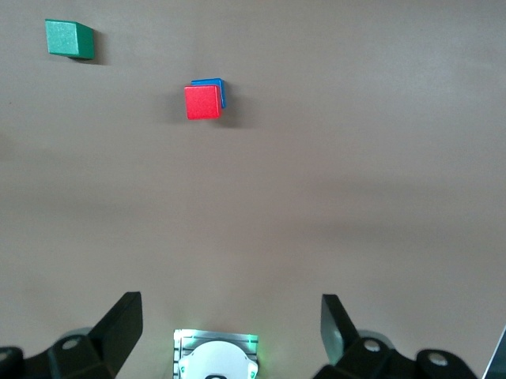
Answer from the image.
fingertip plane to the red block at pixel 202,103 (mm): 322
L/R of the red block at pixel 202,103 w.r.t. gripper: left
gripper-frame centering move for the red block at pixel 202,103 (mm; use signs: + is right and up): (-66, 157)
